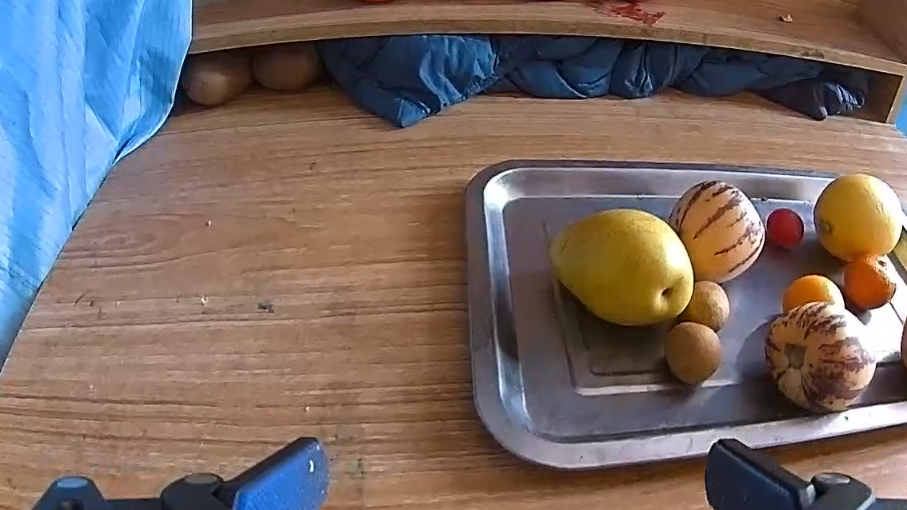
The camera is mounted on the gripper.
Do you know how wide the yellow pear near (625, 263) is?
A) 3.8 centimetres
B) 5.9 centimetres
Answer:
B
Which is the more distant of the metal tray and the large yellow fruit near (856, 209)?
A) the metal tray
B) the large yellow fruit
Answer:
B
